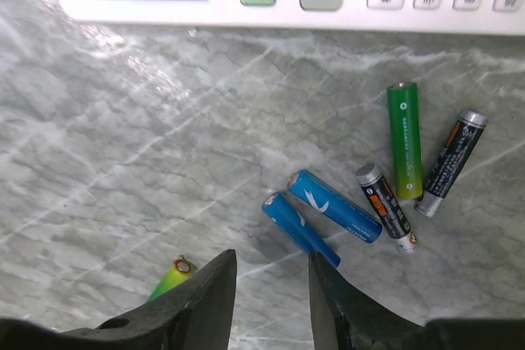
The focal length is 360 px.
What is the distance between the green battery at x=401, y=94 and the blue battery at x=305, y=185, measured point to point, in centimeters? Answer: Roughly 4.7 centimeters in a straight line.
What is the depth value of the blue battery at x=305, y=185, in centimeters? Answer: I'd estimate 14.0 centimeters.
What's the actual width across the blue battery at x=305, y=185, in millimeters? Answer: Just about 10 millimeters.
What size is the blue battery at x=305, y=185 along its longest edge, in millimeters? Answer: Somewhere around 43 millimeters.
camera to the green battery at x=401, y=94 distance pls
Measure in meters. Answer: It's about 0.121 meters away.
